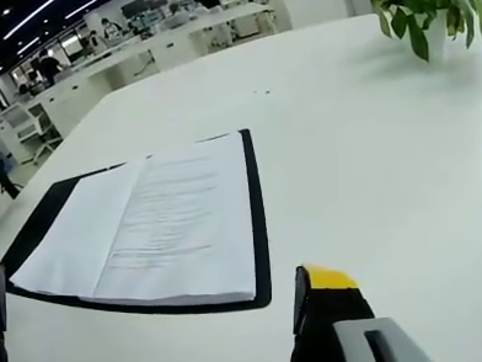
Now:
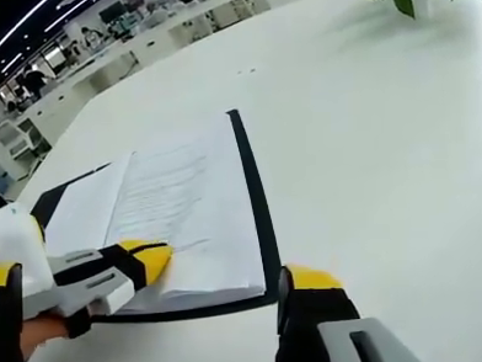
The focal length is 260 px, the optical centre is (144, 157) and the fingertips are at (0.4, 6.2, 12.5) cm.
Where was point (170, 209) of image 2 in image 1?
[177, 215]
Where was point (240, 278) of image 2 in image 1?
[236, 283]
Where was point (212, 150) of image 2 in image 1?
[221, 165]
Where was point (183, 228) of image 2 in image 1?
[188, 233]
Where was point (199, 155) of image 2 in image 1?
[210, 169]
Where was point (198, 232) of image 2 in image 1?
[202, 238]
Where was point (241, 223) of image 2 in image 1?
[241, 234]
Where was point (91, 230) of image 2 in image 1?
[101, 225]
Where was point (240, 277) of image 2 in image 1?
[236, 282]
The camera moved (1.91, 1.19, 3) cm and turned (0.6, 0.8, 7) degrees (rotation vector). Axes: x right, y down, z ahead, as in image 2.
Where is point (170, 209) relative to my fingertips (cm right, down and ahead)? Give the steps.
Match in image 1: (177, 215)
Lens distortion: too large to triangulate
Depth by eye ≈ 30.2 cm
Right of the camera ≈ 3.1 cm
Down from the camera ≈ 6.2 cm
Offset = (right, down, depth) − fingertips = (3.1, 6.2, 30.2) − (0.4, 6.2, 12.5) = (2.7, 0.0, 17.7) cm
Would the fingertips close on that exact spot? no
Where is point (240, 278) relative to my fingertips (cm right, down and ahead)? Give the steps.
Match in image 1: (236, 283)
Lens distortion: too large to triangulate
Depth by eye ≈ 18.3 cm
Right of the camera ≈ 7.7 cm
Down from the camera ≈ 9.7 cm
Offset = (right, down, depth) − fingertips = (7.7, 9.7, 18.3) − (0.4, 6.2, 12.5) = (7.3, 3.5, 5.8) cm
Would the fingertips close on that exact spot? no
